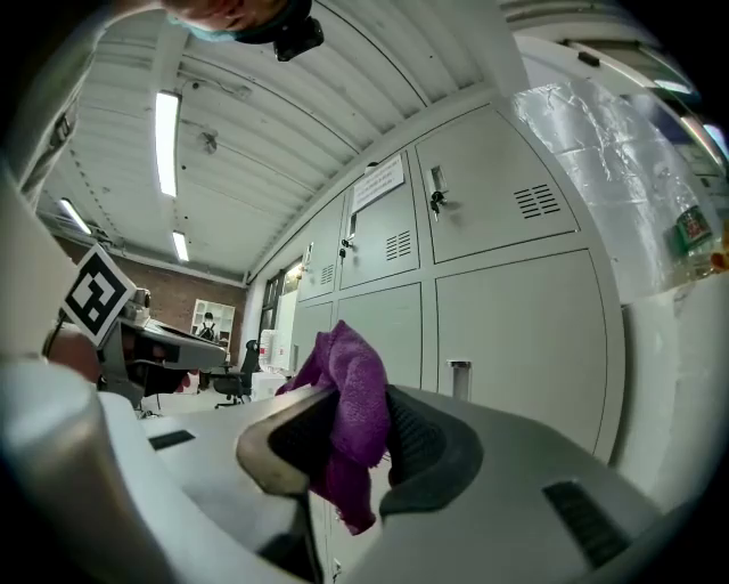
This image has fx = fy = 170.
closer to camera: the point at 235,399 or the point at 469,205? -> point at 469,205
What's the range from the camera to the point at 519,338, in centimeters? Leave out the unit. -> 19
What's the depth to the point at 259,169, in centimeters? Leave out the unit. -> 141
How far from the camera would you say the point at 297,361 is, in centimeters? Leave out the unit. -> 61
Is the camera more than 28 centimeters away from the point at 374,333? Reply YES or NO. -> YES
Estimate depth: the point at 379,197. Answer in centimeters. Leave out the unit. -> 48
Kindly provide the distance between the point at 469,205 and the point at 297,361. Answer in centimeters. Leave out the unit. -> 70
